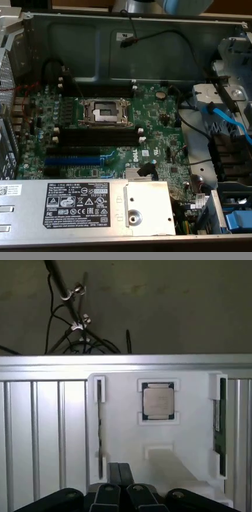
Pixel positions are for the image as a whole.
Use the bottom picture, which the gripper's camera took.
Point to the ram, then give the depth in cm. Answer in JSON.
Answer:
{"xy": [219, 419], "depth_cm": 33.1}

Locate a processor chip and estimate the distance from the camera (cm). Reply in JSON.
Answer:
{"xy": [158, 401], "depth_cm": 32.4}

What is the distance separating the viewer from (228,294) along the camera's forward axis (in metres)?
1.253

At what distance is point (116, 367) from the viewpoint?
338 mm

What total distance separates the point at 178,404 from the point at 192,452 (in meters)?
0.073

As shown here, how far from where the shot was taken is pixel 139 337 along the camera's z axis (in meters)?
1.185

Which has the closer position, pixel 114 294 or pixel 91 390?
pixel 91 390

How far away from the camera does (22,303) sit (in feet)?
3.670

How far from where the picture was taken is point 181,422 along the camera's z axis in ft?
1.120

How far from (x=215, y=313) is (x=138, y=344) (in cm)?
44.0

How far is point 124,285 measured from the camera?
3.881 feet

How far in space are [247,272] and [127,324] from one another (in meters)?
0.699

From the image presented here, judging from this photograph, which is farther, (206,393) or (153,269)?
(153,269)

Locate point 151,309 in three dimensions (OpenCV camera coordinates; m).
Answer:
(0.130, -0.391, 1.198)

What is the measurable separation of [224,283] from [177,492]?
1377 mm

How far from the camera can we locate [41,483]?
327 millimetres

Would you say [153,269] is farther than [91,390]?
Yes

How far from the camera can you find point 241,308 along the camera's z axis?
126.0 centimetres

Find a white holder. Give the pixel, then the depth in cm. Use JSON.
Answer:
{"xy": [120, 417], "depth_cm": 33.1}

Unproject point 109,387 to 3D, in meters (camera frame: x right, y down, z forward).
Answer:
(-0.024, 0.002, 0.329)
